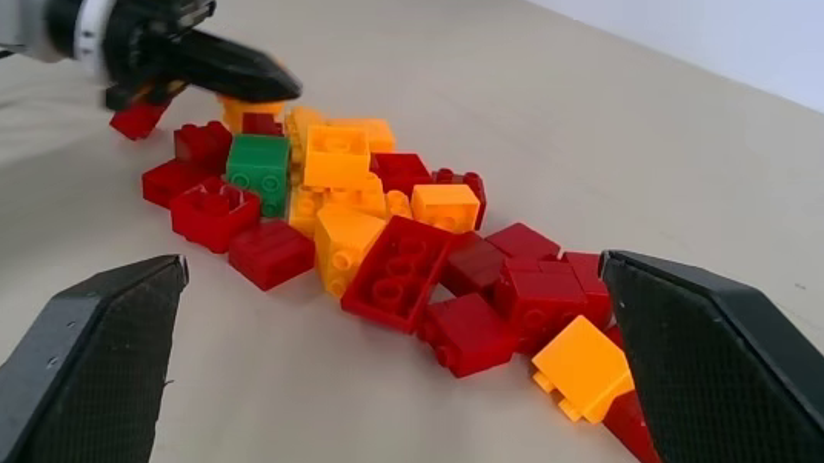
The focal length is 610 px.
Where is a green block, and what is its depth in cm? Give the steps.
Position in the image: (259, 160)
Edge pixels: (226, 172), (287, 178)
Size in pixels = sqrt((287 - 226)**2 + (178 - 172)**2) = 61 px
Real size ~ 3.1 cm
Depth = focal length * real size / size in pixels = 610 * 3.1 / 61 = 31.0 cm
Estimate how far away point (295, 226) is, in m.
0.302
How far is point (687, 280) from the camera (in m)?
0.080
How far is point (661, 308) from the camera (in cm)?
8.4
